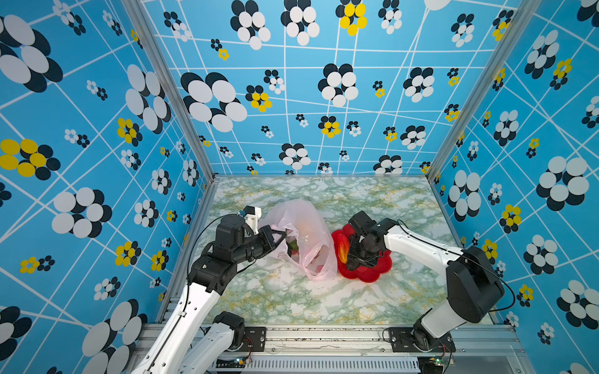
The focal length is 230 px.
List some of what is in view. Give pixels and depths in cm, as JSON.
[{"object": "aluminium front rail frame", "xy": [289, 349], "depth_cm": 74.0}]
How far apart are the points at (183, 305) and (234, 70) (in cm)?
80.8
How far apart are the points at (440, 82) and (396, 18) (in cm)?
30.8
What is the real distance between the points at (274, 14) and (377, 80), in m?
0.434
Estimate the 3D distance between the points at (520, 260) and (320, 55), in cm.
96.7
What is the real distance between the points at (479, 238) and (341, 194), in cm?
59.5
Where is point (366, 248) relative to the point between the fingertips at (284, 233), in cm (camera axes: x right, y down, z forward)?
25.6, 5.0, 2.0
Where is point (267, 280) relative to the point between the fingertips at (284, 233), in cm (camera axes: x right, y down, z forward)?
-8.3, 21.0, 17.1
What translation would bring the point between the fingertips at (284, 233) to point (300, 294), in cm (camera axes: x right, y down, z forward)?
4.6, 24.9, 14.0
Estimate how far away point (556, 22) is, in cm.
63.8
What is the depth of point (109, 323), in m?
0.647
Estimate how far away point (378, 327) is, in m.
0.795
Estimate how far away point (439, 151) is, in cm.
113.7
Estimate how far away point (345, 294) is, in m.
0.851
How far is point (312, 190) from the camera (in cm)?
116.8
